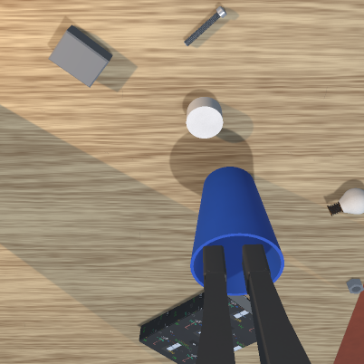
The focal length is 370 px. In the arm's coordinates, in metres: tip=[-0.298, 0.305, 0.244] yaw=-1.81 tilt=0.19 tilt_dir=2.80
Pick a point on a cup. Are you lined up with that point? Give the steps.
Cup: pixel (233, 216)
Going straight down, the gripper lands at: (215, 67)
Gap right in the image ≈ 0.013 m
Gap up in the image ≈ -0.108 m
Image right, in the arm's axes = (cos(yaw), sin(yaw)) = (cos(-1.81), sin(-1.81)) = (-0.237, -0.972)
Image up, in the arm's axes = (-sin(yaw), cos(yaw)) = (0.972, -0.237)
Move = gap right * image right + gap up * image up = 0.013 * (-0.237, -0.972) + (-0.108) * (0.972, -0.237) = (-0.108, 0.013) m
Target = tip + move = (-0.298, 0.305) + (-0.108, 0.013) = (-0.406, 0.318) m
Distance to move = sqrt((-0.108)^2 + 0.013^2) = 0.109 m
Lined up (within 0.02 m)? 0.109 >= 0.02, so no
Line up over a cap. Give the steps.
Cap: pixel (204, 118)
Going straight down, the gripper lands at: (215, 67)
Gap right in the image ≈ -0.012 m
Gap up in the image ≈ -0.043 m
Image right, in the arm's axes = (cos(yaw), sin(yaw)) = (cos(-1.81), sin(-1.81)) = (-0.237, -0.972)
Image up, in the arm's axes = (-sin(yaw), cos(yaw)) = (0.972, -0.237)
Move = gap right * image right + gap up * image up = -0.012 * (-0.237, -0.972) + (-0.043) * (0.972, -0.237) = (-0.039, 0.022) m
Target = tip + move = (-0.298, 0.305) + (-0.039, 0.022) = (-0.337, 0.327) m
Distance to move = sqrt((-0.039)^2 + 0.022^2) = 0.045 m
Lined up before moving (within 0.02 m)? 0.045 >= 0.02, so no
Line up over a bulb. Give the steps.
Bulb: pixel (351, 202)
Going straight down, the gripper lands at: (215, 67)
Gap right in the image ≈ 0.149 m
Gap up in the image ≈ -0.153 m
Image right, in the arm's axes = (cos(yaw), sin(yaw)) = (cos(-1.81), sin(-1.81)) = (-0.237, -0.972)
Image up, in the arm's axes = (-sin(yaw), cos(yaw)) = (0.972, -0.237)
Move = gap right * image right + gap up * image up = 0.149 * (-0.237, -0.972) + (-0.153) * (0.972, -0.237) = (-0.184, -0.109) m
Target = tip + move = (-0.298, 0.305) + (-0.184, -0.109) = (-0.482, 0.196) m
Distance to move = sqrt((-0.184)^2 + (-0.109)^2) = 0.214 m
Lined up before moving (within 0.02 m)? 0.214 >= 0.02, so no
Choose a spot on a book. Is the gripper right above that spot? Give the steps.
Book: pixel (185, 329)
Going straight down, the gripper lands at: (215, 67)
Gap right in the image ≈ -0.048 m
Gap up in the image ≈ -0.396 m
Image right, in the arm's axes = (cos(yaw), sin(yaw)) = (cos(-1.81), sin(-1.81)) = (-0.237, -0.972)
Image up, in the arm's axes = (-sin(yaw), cos(yaw)) = (0.972, -0.237)
Move = gap right * image right + gap up * image up = -0.048 * (-0.237, -0.972) + (-0.396) * (0.972, -0.237) = (-0.374, 0.141) m
Target = tip + move = (-0.298, 0.305) + (-0.374, 0.141) = (-0.672, 0.446) m
Distance to move = sqrt((-0.374)^2 + 0.141^2) = 0.400 m
Lined up (within 0.02 m)? 0.400 >= 0.02, so no
